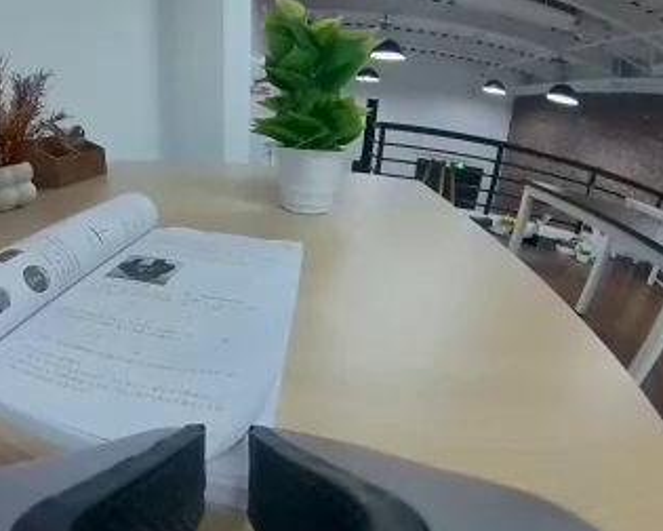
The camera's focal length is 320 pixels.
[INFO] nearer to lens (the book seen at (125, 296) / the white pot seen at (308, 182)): book
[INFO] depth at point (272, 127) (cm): 42.1
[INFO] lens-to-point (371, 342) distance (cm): 22.7
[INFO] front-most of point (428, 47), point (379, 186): point (379, 186)
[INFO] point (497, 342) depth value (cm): 25.4
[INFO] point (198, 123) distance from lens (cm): 129.9
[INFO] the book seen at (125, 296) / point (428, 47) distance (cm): 581.9
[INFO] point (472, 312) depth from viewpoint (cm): 28.7
